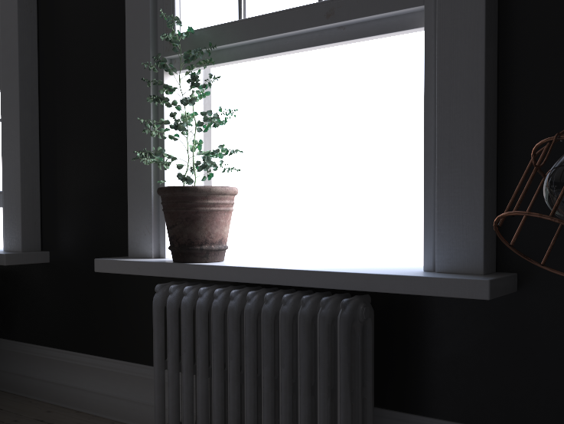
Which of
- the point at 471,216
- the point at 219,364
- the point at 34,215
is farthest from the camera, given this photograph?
the point at 34,215

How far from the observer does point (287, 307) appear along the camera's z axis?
2.61 meters

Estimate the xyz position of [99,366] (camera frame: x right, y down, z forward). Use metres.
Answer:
(-1.03, 0.87, 3.78)

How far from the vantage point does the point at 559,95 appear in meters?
2.39

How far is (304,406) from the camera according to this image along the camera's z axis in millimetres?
2544

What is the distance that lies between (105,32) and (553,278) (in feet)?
8.73

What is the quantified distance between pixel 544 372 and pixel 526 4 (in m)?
1.30

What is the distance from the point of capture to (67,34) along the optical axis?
396cm

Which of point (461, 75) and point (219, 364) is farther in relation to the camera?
point (219, 364)

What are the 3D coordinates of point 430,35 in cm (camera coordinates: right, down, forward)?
(55, -65, 255)

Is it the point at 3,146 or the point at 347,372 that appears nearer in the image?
the point at 347,372

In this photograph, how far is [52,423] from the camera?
11.9 ft

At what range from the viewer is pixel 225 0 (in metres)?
3.16

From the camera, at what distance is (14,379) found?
4231 millimetres

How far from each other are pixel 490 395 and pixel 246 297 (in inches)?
40.2

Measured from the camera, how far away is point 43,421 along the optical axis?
3662 mm

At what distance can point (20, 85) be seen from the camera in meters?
4.02

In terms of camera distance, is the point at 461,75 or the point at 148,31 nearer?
the point at 461,75

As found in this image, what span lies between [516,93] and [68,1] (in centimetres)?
267

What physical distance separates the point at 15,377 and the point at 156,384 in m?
1.69

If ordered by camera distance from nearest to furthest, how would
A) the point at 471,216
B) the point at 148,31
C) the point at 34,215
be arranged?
the point at 471,216 < the point at 148,31 < the point at 34,215

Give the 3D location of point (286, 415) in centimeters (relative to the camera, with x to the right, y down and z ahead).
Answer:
(2, 79, 259)

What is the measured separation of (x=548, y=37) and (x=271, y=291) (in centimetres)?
141
